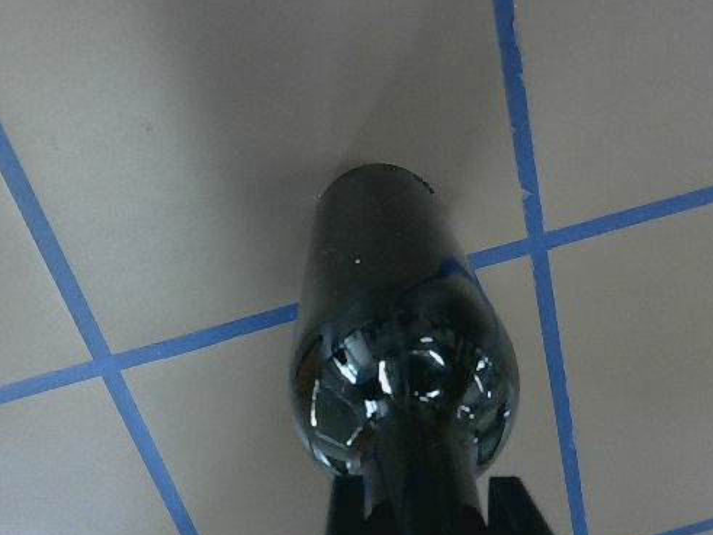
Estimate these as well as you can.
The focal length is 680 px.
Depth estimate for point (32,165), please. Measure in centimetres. ~32.5 cm
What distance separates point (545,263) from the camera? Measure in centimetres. ~37.1 cm
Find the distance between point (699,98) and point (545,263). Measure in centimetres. ~11.5 cm
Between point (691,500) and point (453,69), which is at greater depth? Point (691,500)
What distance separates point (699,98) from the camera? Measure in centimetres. ~34.2 cm
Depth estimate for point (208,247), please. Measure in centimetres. ~35.0 cm
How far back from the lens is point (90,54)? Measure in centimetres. ~30.8 cm
